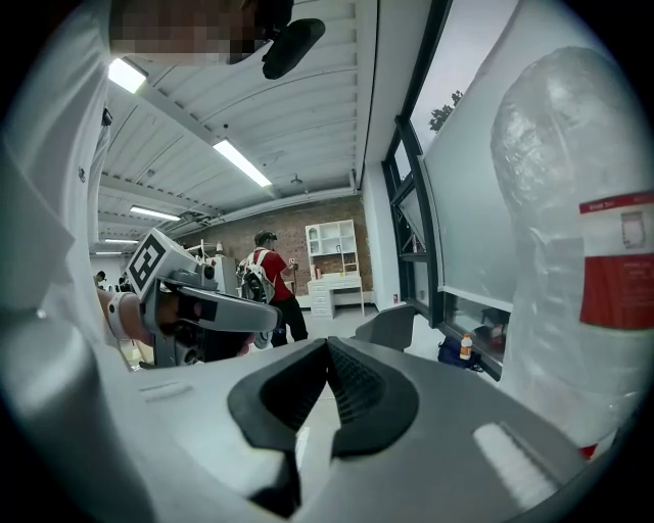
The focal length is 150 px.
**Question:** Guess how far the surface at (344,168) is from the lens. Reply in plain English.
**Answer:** The image puts the surface at (344,168) at a depth of 9.1 ft.

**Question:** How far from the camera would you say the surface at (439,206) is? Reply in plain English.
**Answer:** Relative to the camera, the surface at (439,206) sits at a depth of 3.7 ft.

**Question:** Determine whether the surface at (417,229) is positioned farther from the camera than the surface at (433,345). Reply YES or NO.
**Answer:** YES

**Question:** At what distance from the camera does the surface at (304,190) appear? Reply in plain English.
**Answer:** The surface at (304,190) sits 11.6 ft from the camera.

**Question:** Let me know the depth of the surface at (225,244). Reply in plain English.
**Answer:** The surface at (225,244) lies at roughly 12.7 ft from the camera.

